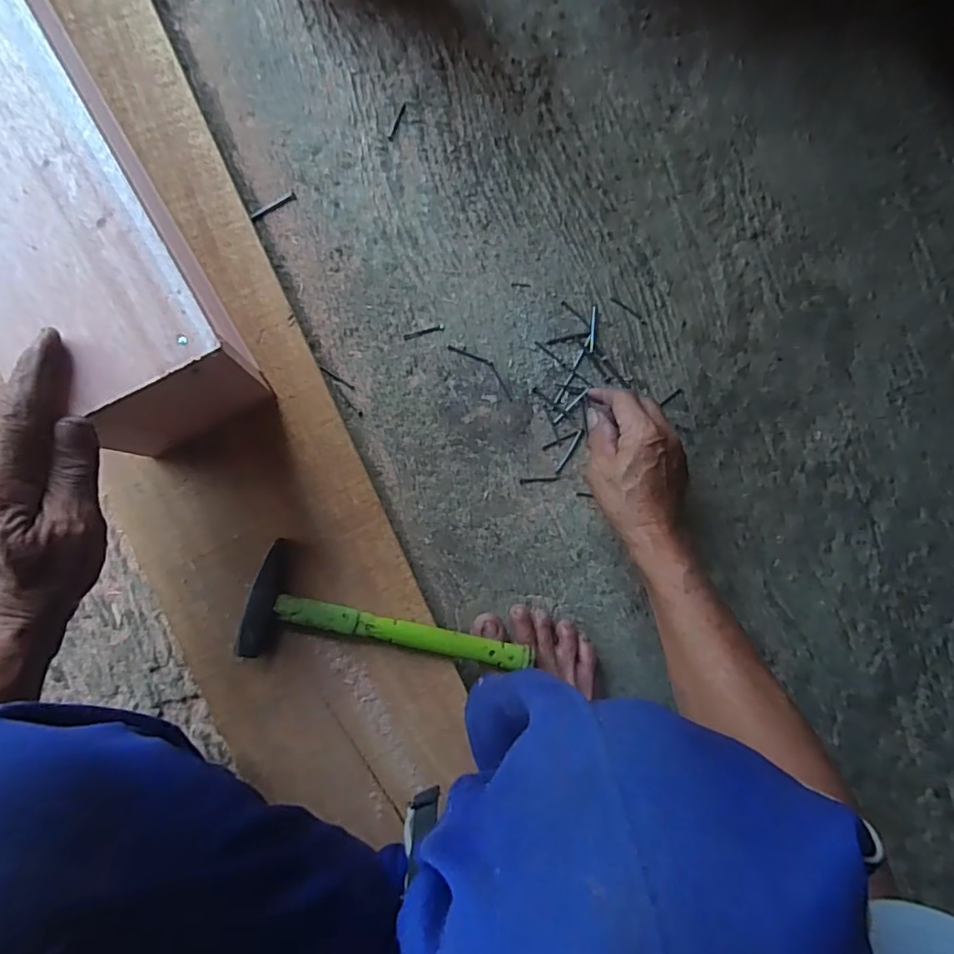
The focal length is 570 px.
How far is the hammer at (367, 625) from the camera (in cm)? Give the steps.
Opposite edges: (237, 636), (532, 651)
Actual span across the view ≈ 24.3 cm
Apparent span = √((532 - 237)² + (651 - 636)²) = 295 px
Depth = focal length · actual span / apparent span = 570 · 24.3 / 295 = 47.0 cm
